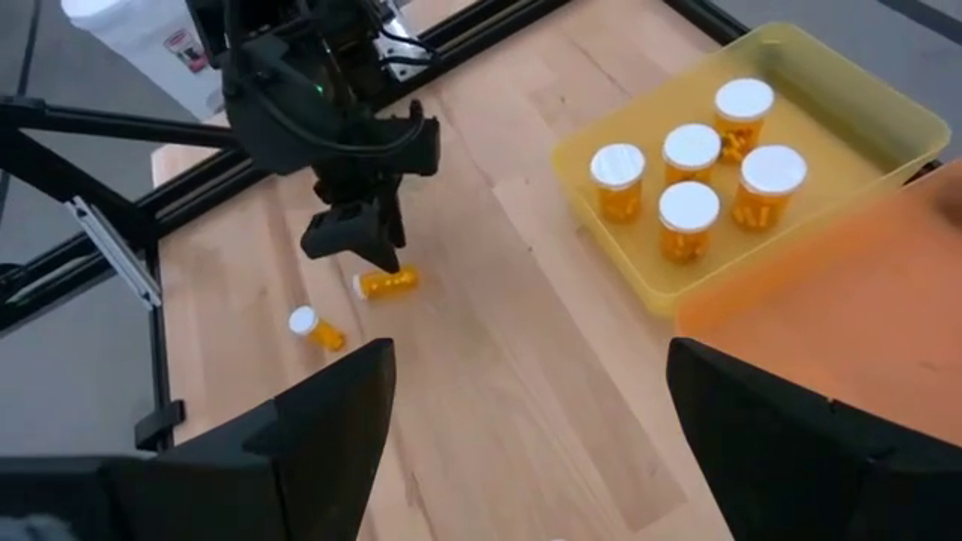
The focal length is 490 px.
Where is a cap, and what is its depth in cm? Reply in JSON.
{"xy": [689, 205], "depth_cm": 38.3}
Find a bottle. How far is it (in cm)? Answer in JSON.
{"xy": [376, 284], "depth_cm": 49.5}
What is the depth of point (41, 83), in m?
2.700
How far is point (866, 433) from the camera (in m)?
0.062
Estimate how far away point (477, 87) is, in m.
0.611
